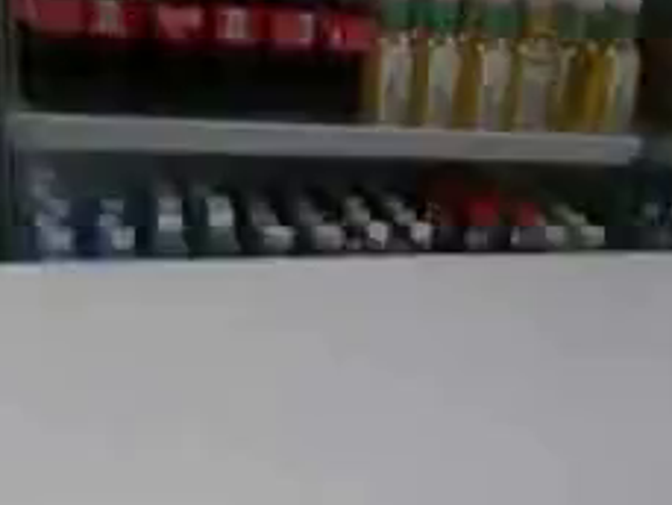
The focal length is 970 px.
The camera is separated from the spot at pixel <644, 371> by 46.7 centimeters.
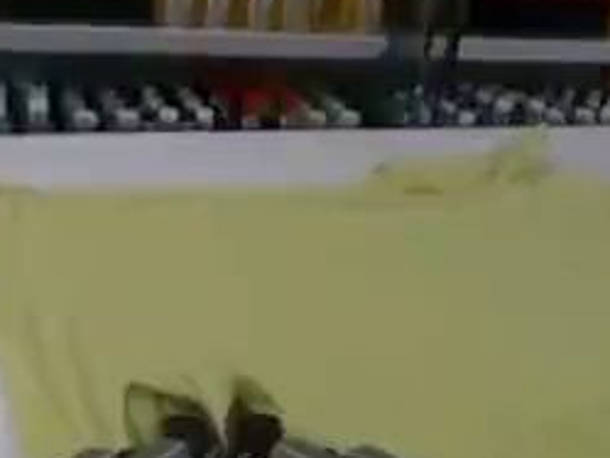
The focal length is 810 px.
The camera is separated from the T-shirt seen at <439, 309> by 42.6 centimeters.
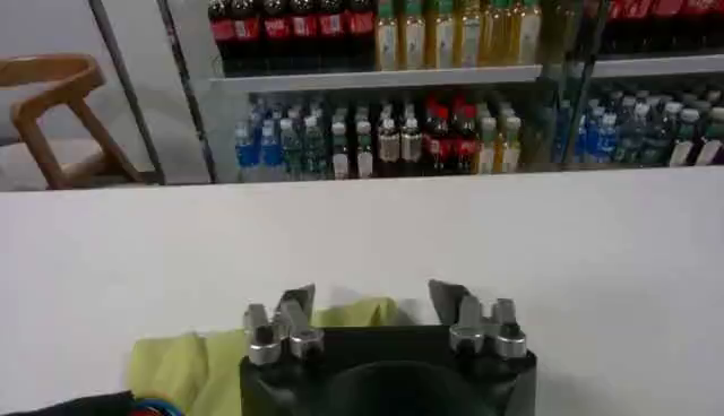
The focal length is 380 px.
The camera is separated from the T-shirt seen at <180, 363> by 20.3 centimeters.
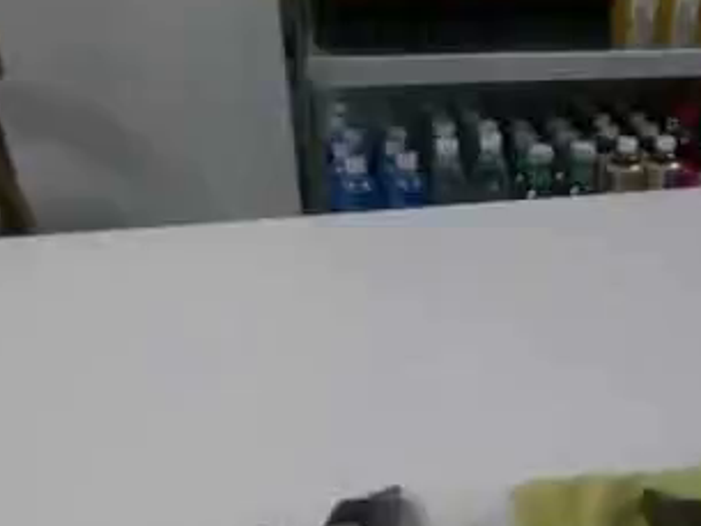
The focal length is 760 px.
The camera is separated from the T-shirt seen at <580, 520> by 20.4 centimeters.
